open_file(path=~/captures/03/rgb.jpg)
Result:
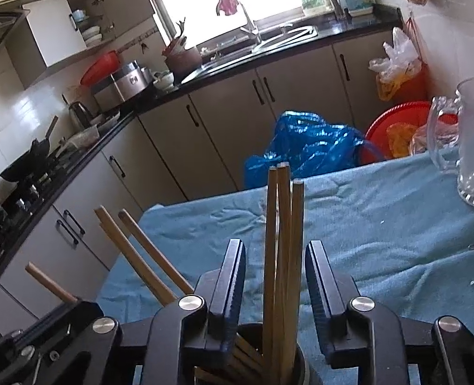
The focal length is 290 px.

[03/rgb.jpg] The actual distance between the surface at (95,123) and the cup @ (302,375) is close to 1751mm.
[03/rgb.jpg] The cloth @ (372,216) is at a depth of 365mm.
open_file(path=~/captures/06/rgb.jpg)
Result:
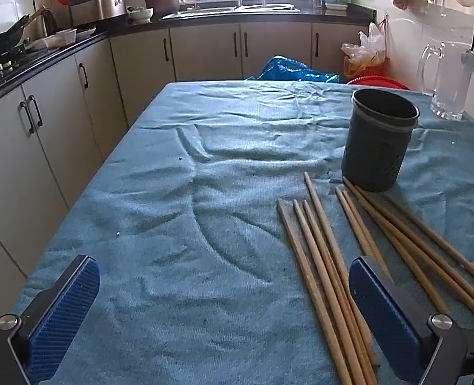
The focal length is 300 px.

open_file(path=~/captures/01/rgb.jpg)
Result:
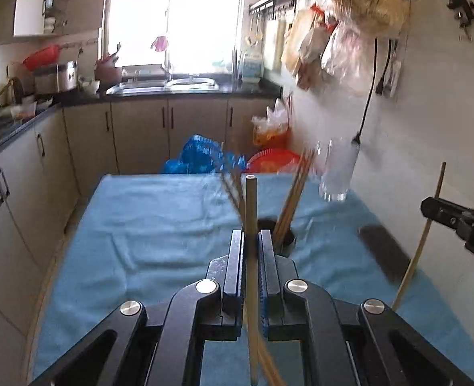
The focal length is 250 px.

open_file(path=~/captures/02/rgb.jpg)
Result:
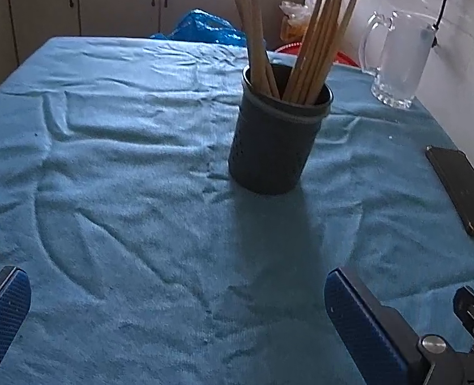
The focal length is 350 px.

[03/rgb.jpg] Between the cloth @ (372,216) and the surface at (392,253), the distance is 74mm.
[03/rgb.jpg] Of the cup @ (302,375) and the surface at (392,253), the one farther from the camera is the surface at (392,253).
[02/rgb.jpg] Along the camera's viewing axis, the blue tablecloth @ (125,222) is 281mm out.
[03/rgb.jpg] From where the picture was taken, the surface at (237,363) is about 196mm away.
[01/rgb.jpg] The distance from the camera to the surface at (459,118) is 385mm.
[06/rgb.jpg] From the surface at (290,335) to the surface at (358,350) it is 55mm.
